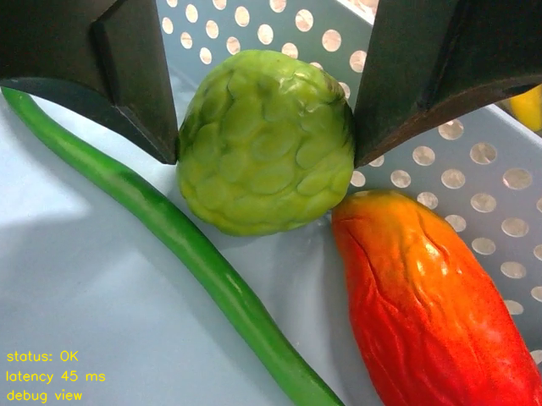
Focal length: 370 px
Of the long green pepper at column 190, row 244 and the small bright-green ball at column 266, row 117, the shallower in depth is the small bright-green ball.
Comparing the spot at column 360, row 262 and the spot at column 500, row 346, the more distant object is the spot at column 360, row 262.
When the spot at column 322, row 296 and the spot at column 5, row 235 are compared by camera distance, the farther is the spot at column 322, row 296.
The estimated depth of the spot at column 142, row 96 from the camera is ten centimetres.
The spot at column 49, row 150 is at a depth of sixteen centimetres.
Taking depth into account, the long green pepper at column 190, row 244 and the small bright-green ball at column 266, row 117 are six centimetres apart.
